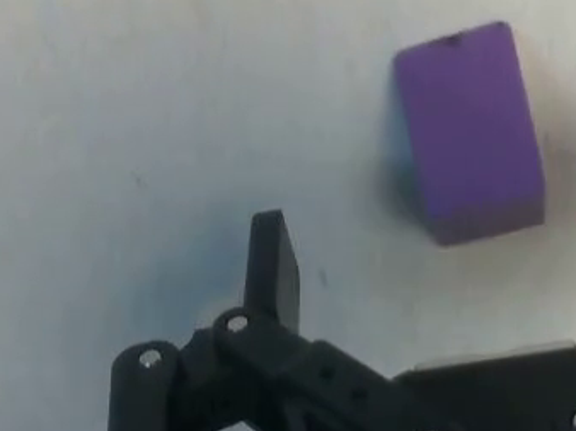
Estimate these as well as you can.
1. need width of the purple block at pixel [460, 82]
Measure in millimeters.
28 millimeters.
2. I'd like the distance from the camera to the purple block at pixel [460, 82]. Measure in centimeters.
23.9 centimeters.
